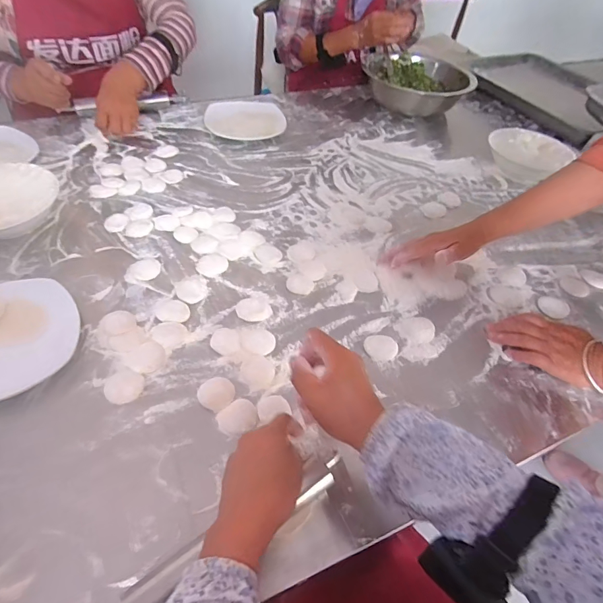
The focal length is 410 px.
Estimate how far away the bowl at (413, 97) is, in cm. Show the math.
Edge pixels: (369, 85), (477, 82)
Physical size ≈ 28.2 cm
Size in the image = √((477 − 369)² + (85 − 82)²) = 108 px
Depth = focal length × physical size ÷ size in the image = 410 × 28.2 ÷ 108 = 107.1 cm
